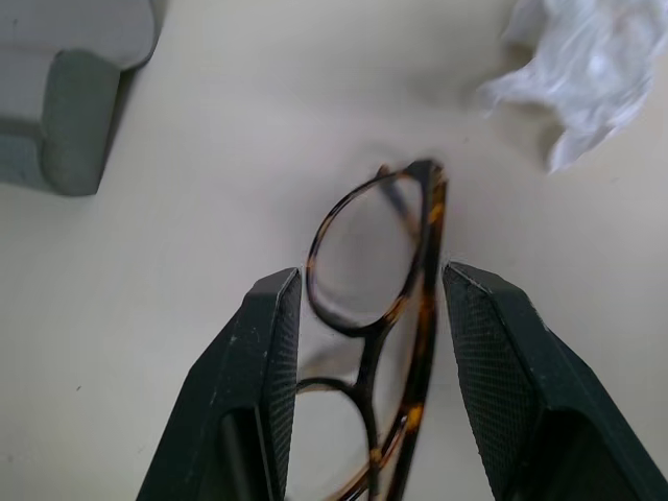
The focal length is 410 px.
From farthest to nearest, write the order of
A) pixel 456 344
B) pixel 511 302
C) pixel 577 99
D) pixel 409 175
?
pixel 409 175 > pixel 577 99 > pixel 456 344 > pixel 511 302

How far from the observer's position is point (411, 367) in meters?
0.136

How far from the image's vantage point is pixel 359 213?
0.153 meters

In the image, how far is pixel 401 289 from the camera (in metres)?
0.143

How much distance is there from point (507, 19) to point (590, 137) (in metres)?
0.057

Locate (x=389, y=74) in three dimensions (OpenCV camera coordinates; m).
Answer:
(0.024, -0.069, 0.162)

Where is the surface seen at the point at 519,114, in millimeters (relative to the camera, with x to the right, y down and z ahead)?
(67, -48, 145)

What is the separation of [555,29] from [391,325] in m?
0.103

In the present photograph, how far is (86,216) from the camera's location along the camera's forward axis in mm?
187

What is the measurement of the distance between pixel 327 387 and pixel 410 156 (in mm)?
89

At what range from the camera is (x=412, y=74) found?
160mm

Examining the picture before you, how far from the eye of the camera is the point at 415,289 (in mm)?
141

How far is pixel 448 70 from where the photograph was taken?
0.156 meters

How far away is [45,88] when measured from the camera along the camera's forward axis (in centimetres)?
16.6

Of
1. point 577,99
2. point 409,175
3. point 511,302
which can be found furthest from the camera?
point 409,175

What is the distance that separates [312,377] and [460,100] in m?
0.114

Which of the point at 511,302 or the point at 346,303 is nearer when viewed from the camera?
the point at 511,302

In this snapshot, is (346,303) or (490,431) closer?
(490,431)

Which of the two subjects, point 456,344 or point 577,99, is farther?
point 577,99

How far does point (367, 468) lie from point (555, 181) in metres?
0.112

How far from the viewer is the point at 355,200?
0.155 meters

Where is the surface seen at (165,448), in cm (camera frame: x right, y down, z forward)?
(-2.3, 2.8, 5.7)

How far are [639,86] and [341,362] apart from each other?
0.126 meters
